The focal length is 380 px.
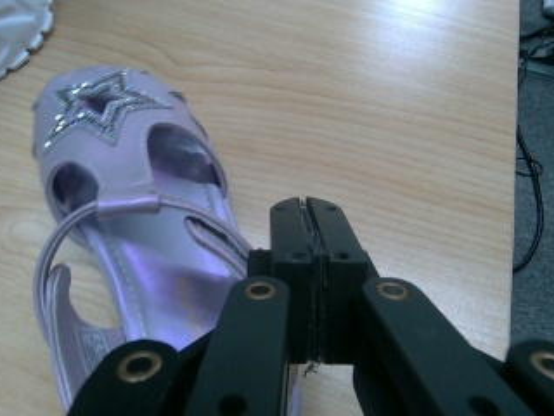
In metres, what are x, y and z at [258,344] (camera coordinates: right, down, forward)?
(-0.003, 0.021, 0.057)

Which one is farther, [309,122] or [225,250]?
[309,122]

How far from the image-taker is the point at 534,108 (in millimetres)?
1176

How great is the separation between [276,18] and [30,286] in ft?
0.678

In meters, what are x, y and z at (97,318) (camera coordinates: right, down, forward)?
(-0.072, 0.044, 0.150)

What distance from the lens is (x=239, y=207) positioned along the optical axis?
0.176 m

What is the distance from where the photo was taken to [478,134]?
201mm

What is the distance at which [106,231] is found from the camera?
13.5 centimetres

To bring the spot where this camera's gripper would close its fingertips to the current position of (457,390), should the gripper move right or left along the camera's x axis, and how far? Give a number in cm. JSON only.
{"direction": "right", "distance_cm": 1.6}

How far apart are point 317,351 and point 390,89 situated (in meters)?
0.176

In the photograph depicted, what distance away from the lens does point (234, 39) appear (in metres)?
0.232

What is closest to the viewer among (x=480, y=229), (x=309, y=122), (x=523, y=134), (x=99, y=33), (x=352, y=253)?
(x=352, y=253)

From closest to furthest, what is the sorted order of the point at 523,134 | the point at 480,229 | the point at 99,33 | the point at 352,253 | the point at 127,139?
the point at 352,253 < the point at 127,139 < the point at 480,229 < the point at 99,33 < the point at 523,134

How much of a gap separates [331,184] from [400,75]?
0.292 feet

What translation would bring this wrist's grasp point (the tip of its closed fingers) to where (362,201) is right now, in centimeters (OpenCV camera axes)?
(3.4, -0.9, 6.6)

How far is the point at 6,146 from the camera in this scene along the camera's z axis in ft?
0.622

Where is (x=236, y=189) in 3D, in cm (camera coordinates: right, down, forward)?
(-2.0, -0.9, 18.0)

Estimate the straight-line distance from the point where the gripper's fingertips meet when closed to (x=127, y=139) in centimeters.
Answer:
6.5

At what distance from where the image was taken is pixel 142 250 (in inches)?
5.36

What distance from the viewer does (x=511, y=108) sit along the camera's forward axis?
0.210 meters

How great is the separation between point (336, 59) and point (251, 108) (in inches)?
2.51

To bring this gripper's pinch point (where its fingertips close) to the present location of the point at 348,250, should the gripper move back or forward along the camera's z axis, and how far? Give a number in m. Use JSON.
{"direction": "back", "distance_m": 0.031}

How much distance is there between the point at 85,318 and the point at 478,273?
0.166 metres

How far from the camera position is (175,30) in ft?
0.773

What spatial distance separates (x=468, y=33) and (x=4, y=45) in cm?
27.6

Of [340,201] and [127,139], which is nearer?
[127,139]

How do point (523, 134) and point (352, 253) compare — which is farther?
point (523, 134)
